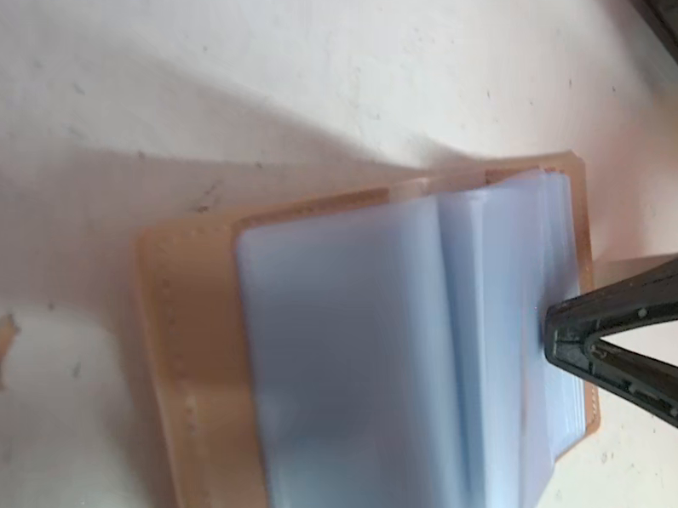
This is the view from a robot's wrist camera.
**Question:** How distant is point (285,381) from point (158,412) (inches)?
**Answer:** My estimate is 0.9in.

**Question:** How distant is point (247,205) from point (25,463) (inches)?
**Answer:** My estimate is 2.0in.

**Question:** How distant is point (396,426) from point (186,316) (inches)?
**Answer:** My estimate is 2.2in.

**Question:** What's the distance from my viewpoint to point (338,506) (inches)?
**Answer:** 5.2in from the camera.

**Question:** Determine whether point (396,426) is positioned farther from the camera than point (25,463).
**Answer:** Yes.

